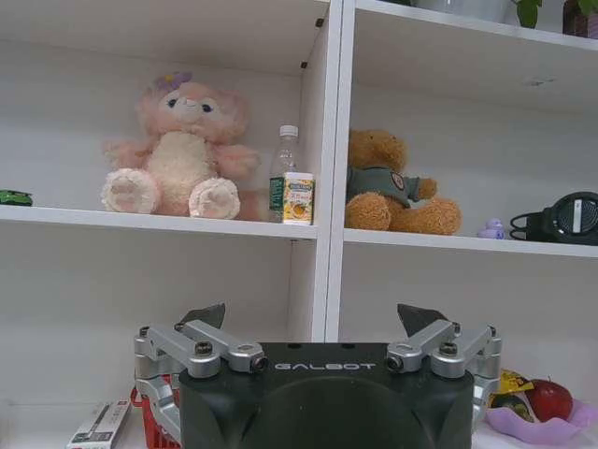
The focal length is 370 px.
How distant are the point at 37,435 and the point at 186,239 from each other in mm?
383

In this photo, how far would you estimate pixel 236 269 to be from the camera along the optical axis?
726 millimetres

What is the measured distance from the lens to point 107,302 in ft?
2.250

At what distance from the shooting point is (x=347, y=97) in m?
0.529

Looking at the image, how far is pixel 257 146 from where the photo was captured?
2.440ft

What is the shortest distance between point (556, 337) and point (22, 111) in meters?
1.213

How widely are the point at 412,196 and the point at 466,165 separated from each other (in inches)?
8.62

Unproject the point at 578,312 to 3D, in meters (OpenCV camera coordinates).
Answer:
(0.660, 0.198, 0.839)

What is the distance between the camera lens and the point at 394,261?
2.545 feet

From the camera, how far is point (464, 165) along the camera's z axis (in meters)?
0.818

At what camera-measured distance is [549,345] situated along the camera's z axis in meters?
0.825

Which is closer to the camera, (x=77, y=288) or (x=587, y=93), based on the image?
(x=77, y=288)

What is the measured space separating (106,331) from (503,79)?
0.909 metres

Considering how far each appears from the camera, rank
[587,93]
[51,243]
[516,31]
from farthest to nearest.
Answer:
[587,93] → [51,243] → [516,31]

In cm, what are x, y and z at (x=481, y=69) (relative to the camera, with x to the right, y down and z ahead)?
(35.5, -29.9, 68.6)

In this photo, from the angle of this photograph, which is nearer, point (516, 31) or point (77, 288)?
point (516, 31)

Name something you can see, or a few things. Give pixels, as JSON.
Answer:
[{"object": "tiny green toy car", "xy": [14, 196]}]

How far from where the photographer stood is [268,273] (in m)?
0.736
